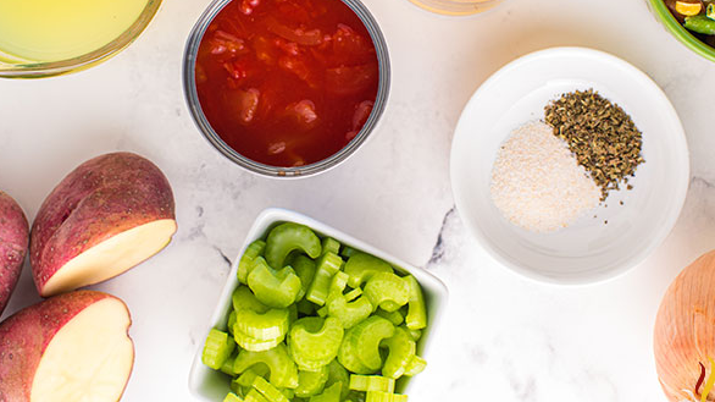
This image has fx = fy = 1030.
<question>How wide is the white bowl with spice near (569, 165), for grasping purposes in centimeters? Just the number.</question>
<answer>10</answer>
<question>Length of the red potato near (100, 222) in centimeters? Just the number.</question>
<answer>7</answer>
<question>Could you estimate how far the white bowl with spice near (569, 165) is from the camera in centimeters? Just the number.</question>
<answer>45</answer>
